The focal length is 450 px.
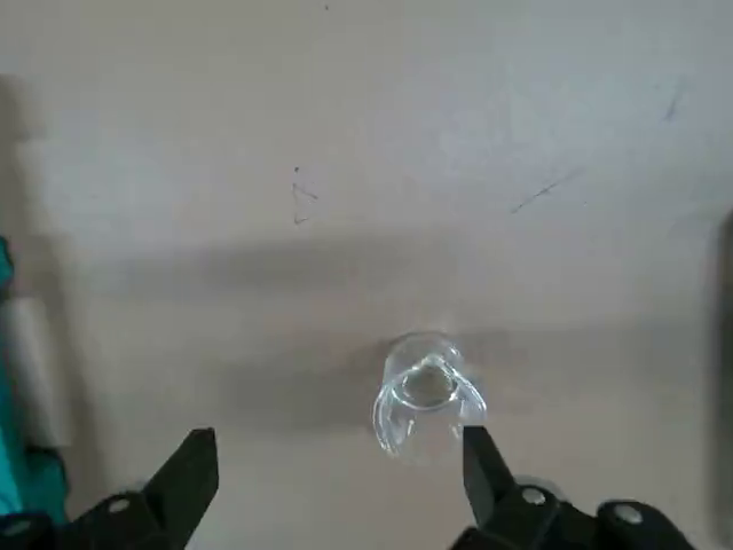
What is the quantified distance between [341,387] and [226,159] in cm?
14.5

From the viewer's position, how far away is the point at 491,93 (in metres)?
0.223

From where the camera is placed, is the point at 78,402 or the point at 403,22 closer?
the point at 403,22

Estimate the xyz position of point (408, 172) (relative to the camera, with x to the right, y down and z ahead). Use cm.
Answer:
(2.1, -5.5, 23.5)

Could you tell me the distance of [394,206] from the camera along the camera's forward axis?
0.239m

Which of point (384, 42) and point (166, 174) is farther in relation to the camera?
point (166, 174)

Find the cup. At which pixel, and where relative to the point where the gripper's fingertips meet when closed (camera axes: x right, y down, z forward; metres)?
(427,395), offset (0.043, 0.014, 0.101)

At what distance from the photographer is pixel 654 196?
22.5 centimetres

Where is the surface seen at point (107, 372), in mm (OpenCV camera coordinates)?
(-163, 60, 275)

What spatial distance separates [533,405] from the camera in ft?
0.828

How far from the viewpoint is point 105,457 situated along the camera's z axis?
11.31 inches

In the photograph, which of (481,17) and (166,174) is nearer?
(481,17)

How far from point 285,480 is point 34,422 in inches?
6.68

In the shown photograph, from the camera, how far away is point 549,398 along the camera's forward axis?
0.822 feet

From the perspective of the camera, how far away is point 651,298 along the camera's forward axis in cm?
23.5

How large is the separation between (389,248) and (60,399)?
233 mm

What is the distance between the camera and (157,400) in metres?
0.275

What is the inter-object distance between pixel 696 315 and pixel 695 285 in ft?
0.054
